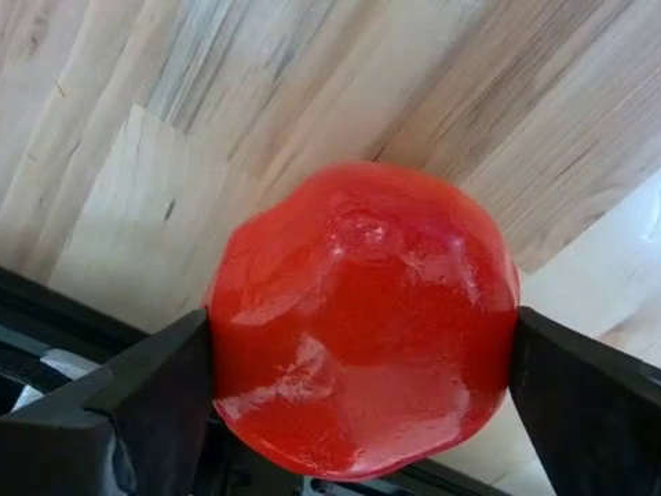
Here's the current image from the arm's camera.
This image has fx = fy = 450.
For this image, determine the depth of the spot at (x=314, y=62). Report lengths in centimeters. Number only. 11.3
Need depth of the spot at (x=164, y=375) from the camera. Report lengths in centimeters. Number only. 7.3
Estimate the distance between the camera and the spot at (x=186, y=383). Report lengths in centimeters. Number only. 8.1
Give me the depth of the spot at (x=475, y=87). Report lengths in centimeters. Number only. 11.9
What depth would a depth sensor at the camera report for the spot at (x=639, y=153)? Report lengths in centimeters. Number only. 13.1
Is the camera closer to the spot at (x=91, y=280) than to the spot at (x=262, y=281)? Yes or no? No
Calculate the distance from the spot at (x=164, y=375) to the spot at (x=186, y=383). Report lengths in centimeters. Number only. 0.9
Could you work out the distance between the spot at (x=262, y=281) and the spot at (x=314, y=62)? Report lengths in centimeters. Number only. 6.0
